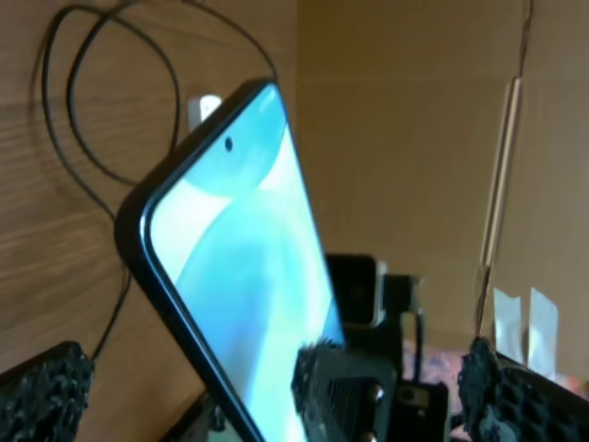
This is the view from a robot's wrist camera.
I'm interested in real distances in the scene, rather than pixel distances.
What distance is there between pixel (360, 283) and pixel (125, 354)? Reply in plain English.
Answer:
Estimated: 38.7 centimeters.
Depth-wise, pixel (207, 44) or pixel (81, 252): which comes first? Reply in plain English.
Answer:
The closer one is pixel (81, 252).
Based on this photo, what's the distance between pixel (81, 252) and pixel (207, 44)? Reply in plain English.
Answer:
Close to 35.1 centimeters.
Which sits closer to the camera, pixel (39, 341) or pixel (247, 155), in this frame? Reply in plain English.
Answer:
Pixel (247, 155).
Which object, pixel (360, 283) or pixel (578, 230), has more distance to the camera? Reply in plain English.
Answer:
Pixel (578, 230) is further away.
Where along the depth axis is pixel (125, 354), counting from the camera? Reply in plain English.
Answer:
Its depth is about 49.7 centimeters.
